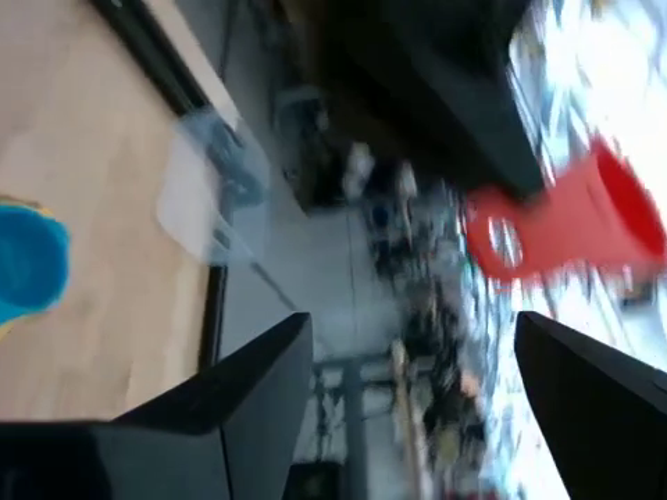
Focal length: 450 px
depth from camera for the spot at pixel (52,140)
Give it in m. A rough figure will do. 0.41
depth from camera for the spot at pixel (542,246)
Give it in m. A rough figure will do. 0.12
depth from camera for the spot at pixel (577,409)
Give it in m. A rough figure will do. 0.08
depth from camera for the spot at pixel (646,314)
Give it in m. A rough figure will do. 3.11
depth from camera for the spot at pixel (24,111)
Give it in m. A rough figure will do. 0.39
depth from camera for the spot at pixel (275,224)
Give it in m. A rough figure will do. 3.21
